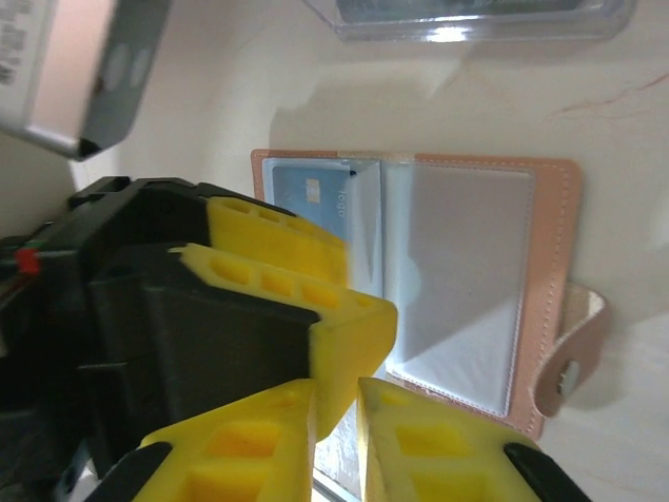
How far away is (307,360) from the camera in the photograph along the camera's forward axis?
0.093 metres

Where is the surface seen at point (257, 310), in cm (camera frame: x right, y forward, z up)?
(-1.6, 8.7, -1.3)

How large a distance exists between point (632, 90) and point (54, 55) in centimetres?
14.5

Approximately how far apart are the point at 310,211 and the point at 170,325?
0.116 m

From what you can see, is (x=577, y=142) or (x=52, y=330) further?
(x=577, y=142)

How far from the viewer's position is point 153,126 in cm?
30.0

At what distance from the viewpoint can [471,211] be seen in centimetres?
15.6

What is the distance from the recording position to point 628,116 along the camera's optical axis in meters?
0.119

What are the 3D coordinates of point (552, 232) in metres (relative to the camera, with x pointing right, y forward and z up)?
(0.072, 0.137, 0.006)

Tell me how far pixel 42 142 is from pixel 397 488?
9.4 cm

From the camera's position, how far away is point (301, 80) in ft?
0.646

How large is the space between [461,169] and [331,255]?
5.9cm

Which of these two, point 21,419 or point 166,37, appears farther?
point 166,37

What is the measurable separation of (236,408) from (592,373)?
4.96 inches

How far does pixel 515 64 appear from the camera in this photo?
0.135 m

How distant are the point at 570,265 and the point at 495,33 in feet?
0.267

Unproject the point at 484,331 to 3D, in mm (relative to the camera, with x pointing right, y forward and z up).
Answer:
(59, 165, -32)

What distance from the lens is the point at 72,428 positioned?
0.293 feet

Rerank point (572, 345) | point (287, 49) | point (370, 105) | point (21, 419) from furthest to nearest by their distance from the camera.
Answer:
point (287, 49), point (370, 105), point (572, 345), point (21, 419)

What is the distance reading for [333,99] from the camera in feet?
0.614

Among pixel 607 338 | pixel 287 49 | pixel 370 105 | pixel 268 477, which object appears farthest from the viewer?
pixel 287 49

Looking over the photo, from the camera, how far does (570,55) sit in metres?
0.125

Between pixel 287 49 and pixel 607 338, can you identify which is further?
pixel 287 49
